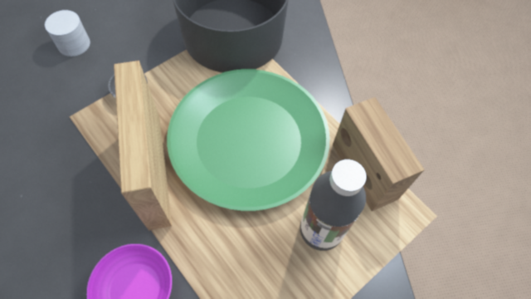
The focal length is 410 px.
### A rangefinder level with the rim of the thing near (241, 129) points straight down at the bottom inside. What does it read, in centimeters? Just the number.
1.7

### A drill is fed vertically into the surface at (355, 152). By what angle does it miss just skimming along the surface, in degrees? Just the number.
0

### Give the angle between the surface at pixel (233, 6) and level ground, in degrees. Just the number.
0

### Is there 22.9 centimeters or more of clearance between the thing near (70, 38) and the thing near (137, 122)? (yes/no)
No.

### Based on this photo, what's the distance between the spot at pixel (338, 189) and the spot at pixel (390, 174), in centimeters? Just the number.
10.8

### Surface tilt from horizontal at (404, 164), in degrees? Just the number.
0

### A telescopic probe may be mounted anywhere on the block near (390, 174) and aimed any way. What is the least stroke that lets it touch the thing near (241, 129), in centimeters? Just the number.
0.7

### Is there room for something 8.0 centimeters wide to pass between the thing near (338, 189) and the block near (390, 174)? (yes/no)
No.

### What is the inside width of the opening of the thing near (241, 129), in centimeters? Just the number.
20.6

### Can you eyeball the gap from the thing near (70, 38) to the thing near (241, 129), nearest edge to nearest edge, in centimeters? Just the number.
18.8

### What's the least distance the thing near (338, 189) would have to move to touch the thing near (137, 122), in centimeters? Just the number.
15.7

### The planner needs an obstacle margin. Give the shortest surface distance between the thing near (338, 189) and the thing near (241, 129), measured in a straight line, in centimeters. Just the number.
1.9

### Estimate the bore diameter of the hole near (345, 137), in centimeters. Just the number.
2.6

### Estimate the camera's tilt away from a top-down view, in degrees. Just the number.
28

